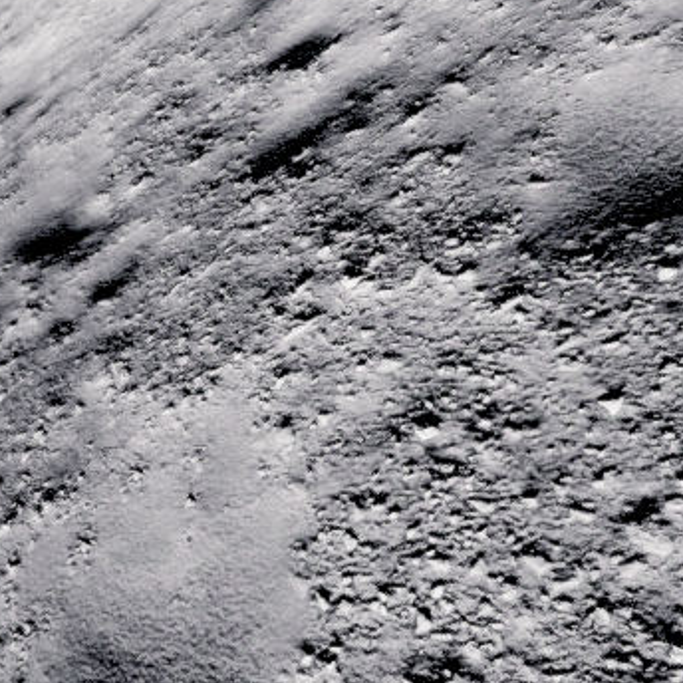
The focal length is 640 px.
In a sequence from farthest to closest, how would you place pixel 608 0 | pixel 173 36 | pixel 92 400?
pixel 173 36 > pixel 92 400 > pixel 608 0

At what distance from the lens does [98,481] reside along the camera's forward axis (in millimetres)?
2956

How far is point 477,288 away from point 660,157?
0.82 meters

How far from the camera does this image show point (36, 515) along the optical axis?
3.04 m

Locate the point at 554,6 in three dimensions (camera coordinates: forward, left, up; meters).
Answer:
(3.26, -1.06, 1.63)

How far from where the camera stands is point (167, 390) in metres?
3.08

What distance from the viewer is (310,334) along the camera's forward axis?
110 inches

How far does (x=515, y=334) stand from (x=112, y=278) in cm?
281

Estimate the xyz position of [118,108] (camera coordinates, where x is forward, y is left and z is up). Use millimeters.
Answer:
(5850, 1933, 1996)

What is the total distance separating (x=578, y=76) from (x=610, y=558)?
2.12 m

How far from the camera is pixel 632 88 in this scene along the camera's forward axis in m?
2.65

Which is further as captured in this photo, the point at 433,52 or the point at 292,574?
the point at 433,52

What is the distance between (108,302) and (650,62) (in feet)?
10.2

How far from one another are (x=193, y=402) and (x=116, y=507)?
1.87ft

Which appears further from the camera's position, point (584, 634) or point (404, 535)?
point (404, 535)

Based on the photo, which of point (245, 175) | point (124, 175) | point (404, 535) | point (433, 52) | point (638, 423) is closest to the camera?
point (638, 423)

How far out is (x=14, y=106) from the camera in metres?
8.08

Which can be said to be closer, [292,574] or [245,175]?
[292,574]

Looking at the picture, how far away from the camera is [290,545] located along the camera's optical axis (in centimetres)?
223

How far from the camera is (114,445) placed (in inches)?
120

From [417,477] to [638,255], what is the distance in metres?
1.08

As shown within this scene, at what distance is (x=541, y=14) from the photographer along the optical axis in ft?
10.8

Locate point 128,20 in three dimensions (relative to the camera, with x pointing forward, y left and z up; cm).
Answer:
(728, 227, 339)
